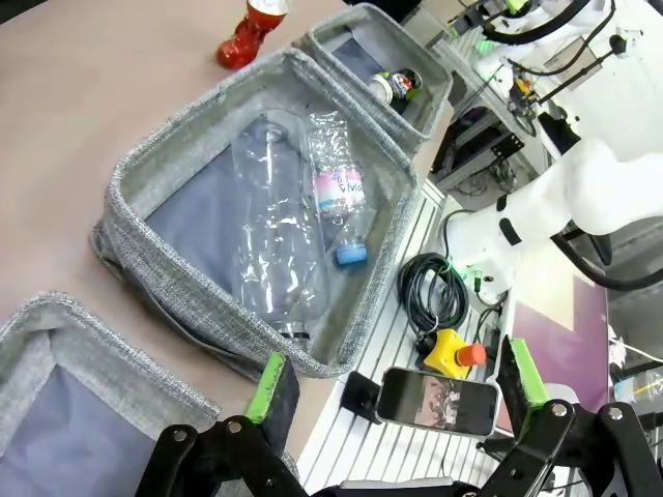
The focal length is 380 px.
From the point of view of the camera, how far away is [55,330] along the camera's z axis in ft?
0.719

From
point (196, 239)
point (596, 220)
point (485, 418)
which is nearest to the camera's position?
point (196, 239)

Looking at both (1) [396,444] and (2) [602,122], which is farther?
(2) [602,122]

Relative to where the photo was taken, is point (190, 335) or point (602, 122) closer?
point (190, 335)

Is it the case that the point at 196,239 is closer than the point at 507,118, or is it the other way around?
the point at 196,239

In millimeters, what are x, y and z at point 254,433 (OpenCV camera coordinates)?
(-22, 51, 97)

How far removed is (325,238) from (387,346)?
0.888 ft

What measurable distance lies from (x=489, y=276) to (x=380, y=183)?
415 mm

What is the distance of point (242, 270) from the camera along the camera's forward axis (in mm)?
345

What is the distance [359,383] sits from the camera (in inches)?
21.41

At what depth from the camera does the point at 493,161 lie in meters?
1.727

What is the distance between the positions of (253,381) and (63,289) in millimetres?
184

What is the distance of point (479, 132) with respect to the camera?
1.961 m

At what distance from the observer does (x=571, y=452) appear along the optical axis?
0.087 m

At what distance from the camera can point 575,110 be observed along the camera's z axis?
2058mm

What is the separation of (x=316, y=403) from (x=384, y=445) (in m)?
0.245

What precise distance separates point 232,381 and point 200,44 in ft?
1.390

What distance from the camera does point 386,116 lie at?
0.456m

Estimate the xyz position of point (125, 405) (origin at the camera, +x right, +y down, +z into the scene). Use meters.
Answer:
(-0.160, 0.118, 0.245)

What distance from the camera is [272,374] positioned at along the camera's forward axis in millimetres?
125

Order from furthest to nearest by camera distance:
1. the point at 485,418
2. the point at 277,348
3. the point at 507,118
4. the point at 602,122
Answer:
the point at 602,122 > the point at 507,118 > the point at 485,418 > the point at 277,348

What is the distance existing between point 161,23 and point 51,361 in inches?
17.18

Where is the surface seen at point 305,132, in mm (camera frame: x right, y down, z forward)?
(-32, -147, 437)
